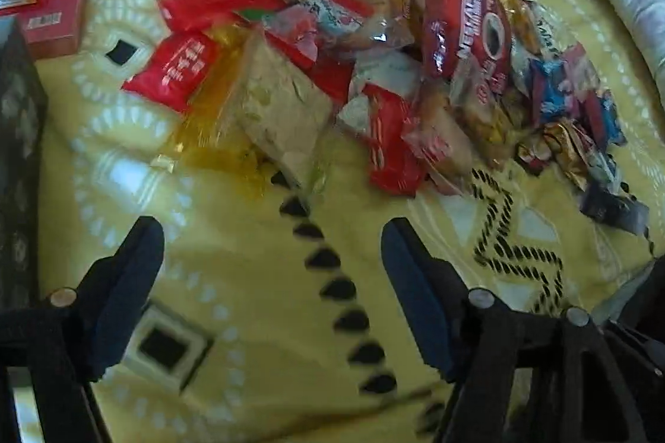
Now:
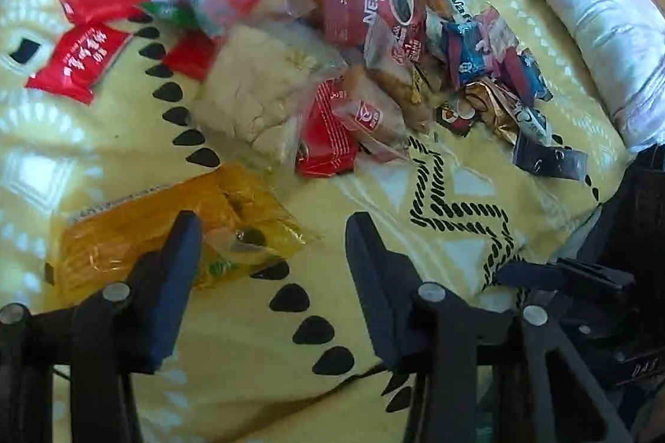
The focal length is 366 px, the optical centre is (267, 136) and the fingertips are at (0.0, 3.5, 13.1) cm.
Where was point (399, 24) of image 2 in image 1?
[489, 58]
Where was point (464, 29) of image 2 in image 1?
[550, 68]
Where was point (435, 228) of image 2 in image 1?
[493, 269]
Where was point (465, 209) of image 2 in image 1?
[525, 253]
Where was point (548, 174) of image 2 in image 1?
[610, 223]
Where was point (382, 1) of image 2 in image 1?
[476, 35]
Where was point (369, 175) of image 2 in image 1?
[442, 208]
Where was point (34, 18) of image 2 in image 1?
[131, 19]
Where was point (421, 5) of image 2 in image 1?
[511, 38]
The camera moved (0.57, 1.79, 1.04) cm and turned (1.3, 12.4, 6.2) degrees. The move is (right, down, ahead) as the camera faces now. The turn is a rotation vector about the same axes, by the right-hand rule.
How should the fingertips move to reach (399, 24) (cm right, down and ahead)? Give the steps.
Same point in image 1: (489, 58)
Lens distortion: too large to triangulate
Depth: about 24.4 cm
Right of the camera: about 9.5 cm
Down from the camera: about -8.2 cm
From the fingertips = (right, down, depth) - fingertips = (9.5, -8.2, 24.4) - (0.0, 3.5, 13.1) = (9.5, -11.7, 11.3) cm
Is that point where the fingertips would close? no
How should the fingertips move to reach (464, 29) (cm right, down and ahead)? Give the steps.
Same point in image 1: (550, 68)
Lens distortion: too large to triangulate
Depth: about 26.1 cm
Right of the camera: about 16.2 cm
Down from the camera: about -8.8 cm
From the fingertips = (right, down, depth) - fingertips = (16.2, -8.8, 26.1) - (0.0, 3.5, 13.1) = (16.2, -12.3, 13.0) cm
Is that point where the fingertips would close? no
